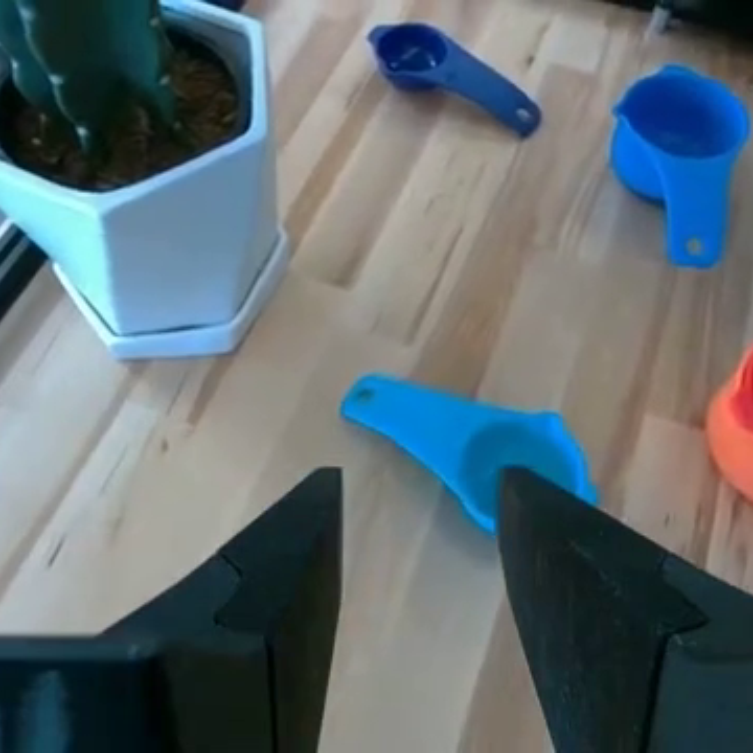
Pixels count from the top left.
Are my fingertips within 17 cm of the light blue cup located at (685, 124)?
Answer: no
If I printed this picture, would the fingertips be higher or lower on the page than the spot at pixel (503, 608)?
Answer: higher
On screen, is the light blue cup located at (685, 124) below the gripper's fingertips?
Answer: no
